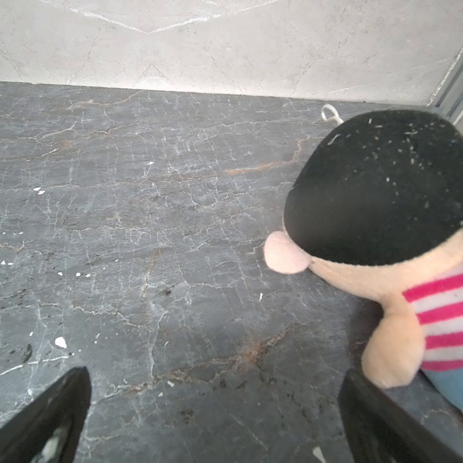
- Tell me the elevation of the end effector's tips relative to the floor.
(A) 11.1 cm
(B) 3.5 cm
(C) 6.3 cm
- (C)
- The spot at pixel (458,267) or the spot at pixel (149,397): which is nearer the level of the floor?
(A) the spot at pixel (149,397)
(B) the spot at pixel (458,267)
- (A)
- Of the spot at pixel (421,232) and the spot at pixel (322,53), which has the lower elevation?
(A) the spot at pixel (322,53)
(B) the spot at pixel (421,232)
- (A)
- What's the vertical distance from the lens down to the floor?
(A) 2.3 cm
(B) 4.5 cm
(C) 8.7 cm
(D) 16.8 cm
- (D)
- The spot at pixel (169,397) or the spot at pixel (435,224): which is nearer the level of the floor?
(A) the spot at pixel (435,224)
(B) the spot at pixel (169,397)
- (B)
